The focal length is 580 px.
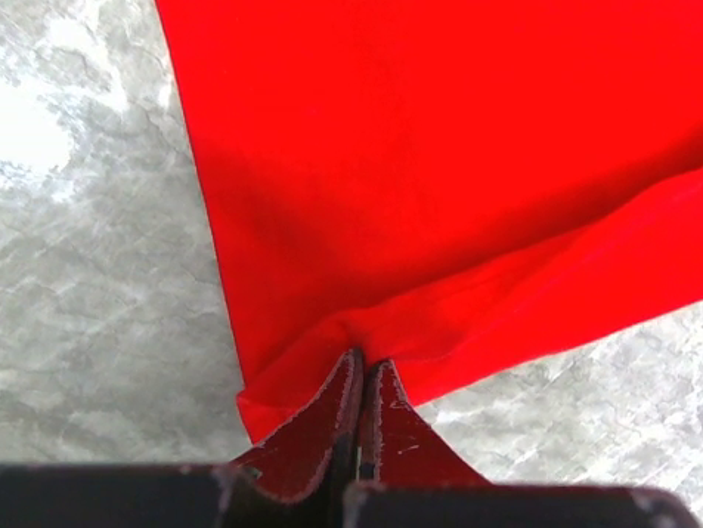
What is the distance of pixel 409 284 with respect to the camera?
201 millimetres

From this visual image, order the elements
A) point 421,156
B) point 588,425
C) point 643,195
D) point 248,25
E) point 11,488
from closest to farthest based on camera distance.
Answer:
point 11,488, point 248,25, point 421,156, point 643,195, point 588,425

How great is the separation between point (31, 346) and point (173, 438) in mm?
53

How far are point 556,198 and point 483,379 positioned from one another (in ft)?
0.250

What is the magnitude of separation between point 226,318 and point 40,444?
0.227 ft

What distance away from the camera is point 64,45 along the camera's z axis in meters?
0.150

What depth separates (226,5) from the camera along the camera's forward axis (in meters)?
0.155

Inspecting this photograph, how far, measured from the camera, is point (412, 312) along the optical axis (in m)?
0.198

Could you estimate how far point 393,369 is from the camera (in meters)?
0.132

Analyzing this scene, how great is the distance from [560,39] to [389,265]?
91mm

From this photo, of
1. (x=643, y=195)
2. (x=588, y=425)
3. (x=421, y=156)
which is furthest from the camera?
(x=588, y=425)

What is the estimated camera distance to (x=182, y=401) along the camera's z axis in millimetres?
192

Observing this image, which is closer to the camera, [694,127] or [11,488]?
[11,488]

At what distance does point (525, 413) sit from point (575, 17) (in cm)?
15.4

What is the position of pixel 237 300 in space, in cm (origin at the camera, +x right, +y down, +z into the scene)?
(-3.6, 1.2, 18.5)

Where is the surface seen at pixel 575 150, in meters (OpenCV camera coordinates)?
(0.079, -0.040, 0.201)

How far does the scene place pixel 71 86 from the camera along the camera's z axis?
154 mm

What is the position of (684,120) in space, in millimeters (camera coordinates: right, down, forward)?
(123, -53, 207)

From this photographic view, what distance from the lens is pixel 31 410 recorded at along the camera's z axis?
7.04 inches

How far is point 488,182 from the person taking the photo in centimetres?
19.6

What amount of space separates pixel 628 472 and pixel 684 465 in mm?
41

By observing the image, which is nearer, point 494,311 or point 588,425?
point 494,311
